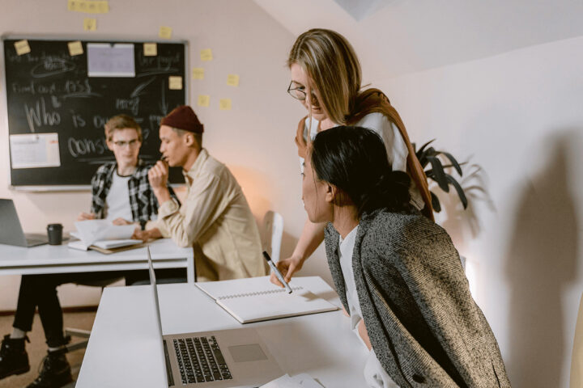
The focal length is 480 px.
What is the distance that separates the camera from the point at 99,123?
3.22 m

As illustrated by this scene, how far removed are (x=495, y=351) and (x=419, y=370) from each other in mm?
220

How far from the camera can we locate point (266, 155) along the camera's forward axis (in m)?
3.41

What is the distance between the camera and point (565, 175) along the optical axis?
1.38m

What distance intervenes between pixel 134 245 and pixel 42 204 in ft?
4.42

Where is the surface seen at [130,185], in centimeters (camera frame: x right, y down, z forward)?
(-96, -5, 284)

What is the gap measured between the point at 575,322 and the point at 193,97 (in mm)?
2655

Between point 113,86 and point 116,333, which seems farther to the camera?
point 113,86

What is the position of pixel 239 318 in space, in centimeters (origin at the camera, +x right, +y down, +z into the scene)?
(-14, 33, 124)

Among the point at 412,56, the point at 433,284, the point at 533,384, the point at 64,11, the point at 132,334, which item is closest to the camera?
the point at 433,284

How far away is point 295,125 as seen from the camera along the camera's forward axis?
3447 millimetres

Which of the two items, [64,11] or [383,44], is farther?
[64,11]

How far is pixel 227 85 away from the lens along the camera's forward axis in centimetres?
332

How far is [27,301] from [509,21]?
7.84 ft

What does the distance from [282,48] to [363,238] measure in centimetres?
266

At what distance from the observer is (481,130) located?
5.82 ft

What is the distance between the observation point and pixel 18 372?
7.22 feet

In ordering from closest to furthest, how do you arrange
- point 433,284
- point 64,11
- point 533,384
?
point 433,284
point 533,384
point 64,11

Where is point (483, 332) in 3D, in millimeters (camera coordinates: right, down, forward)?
(371, 268, 918)

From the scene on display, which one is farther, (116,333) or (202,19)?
(202,19)

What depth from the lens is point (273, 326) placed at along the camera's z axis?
1.21 m

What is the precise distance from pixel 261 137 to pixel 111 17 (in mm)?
1279

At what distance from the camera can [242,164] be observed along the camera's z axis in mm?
3385
